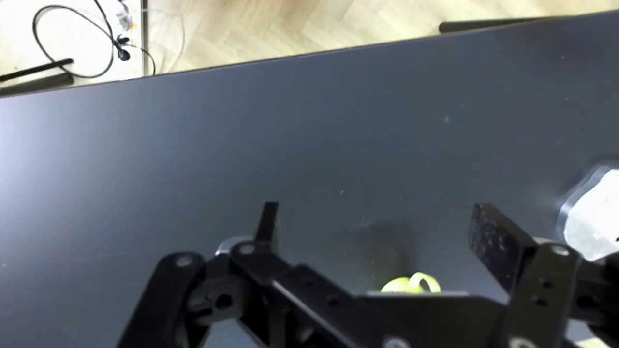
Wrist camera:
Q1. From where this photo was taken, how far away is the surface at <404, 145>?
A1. 54.1 centimeters

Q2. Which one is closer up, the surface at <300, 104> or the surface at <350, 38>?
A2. the surface at <300, 104>

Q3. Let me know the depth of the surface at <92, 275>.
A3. 54.0 centimeters

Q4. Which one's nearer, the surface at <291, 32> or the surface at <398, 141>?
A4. the surface at <398, 141>

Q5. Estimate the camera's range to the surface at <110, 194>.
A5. 50.1 centimeters

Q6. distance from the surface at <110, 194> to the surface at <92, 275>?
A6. 14.1 centimeters

